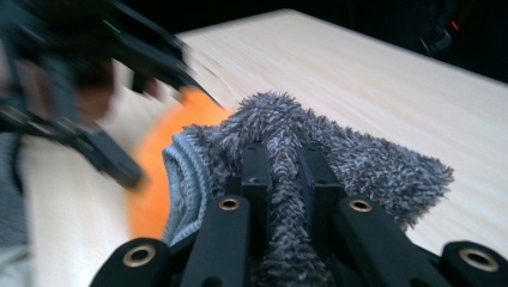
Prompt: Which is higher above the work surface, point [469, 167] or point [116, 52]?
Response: point [116, 52]

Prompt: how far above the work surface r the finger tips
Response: 4.7in

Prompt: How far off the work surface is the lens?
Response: 7.9in

